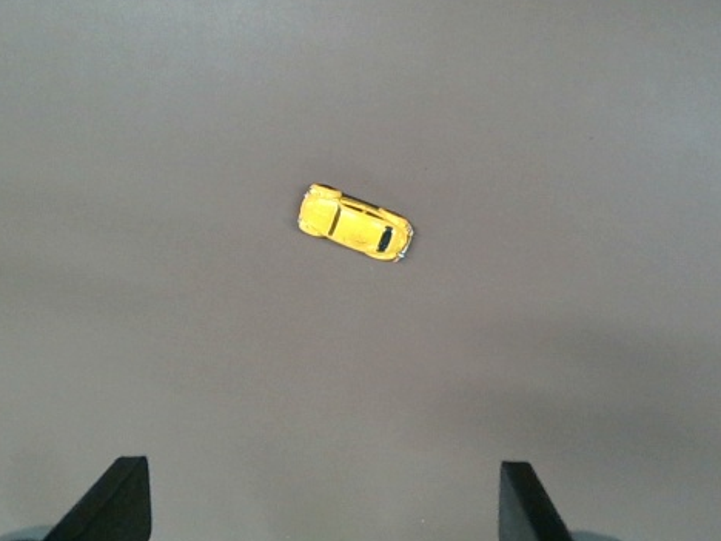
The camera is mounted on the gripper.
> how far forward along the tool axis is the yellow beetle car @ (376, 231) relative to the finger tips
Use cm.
Approximately 39.9cm
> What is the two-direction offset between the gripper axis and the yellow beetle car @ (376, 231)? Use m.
Right 0.022m / up 0.037m
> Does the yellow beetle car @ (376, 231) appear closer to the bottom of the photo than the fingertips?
No
